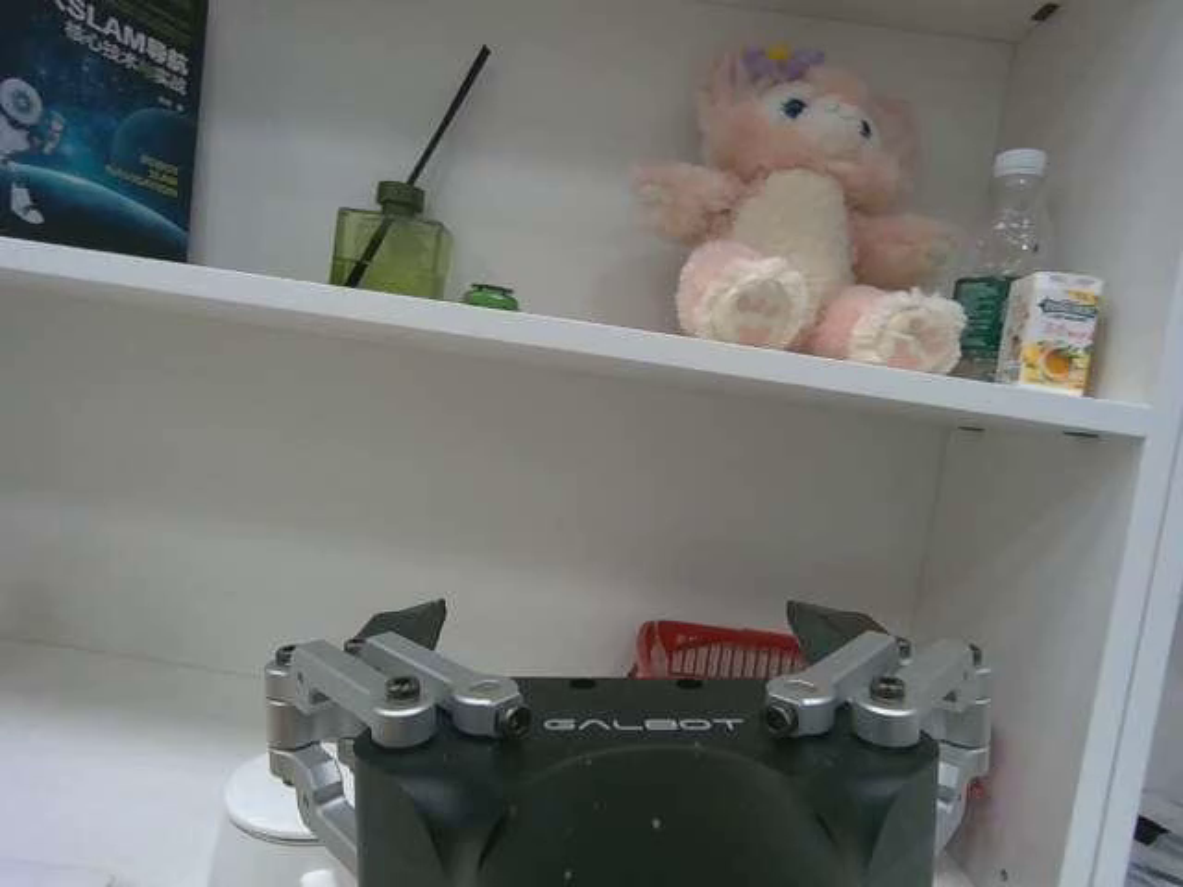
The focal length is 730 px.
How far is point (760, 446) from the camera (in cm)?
63.0
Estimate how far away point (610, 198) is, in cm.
62.1
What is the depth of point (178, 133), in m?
0.594
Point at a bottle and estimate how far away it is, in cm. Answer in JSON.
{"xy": [409, 263], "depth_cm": 58.6}
